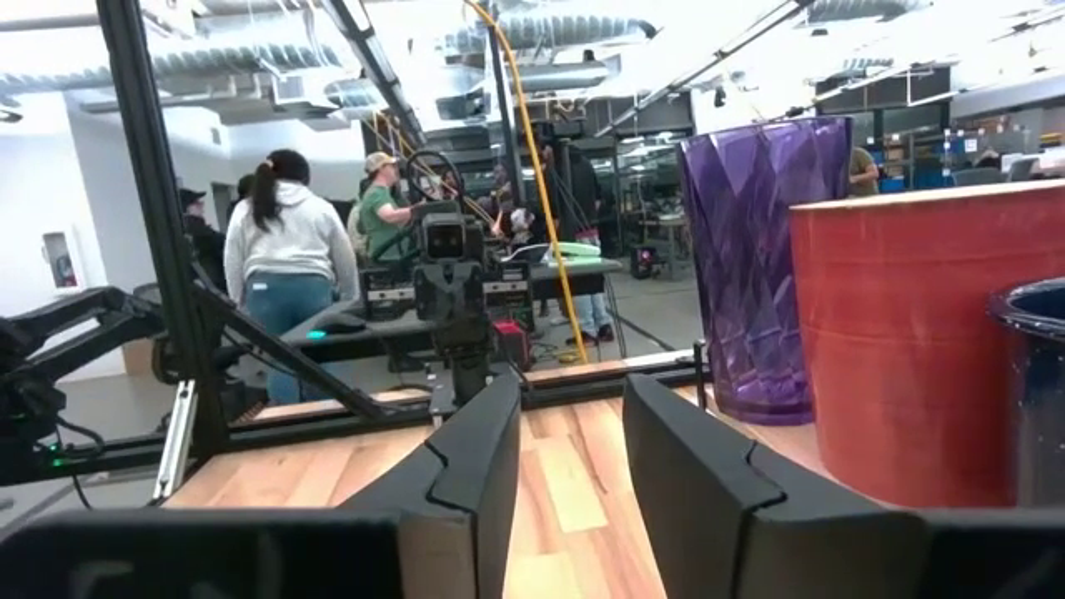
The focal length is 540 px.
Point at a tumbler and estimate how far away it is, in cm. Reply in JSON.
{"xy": [757, 265], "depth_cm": 28.6}
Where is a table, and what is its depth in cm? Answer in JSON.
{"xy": [558, 483], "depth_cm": 55.3}
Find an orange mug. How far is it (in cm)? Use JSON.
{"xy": [916, 333], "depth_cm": 19.5}
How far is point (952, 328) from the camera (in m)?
0.190
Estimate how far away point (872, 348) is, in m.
0.207
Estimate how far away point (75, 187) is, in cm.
384.3
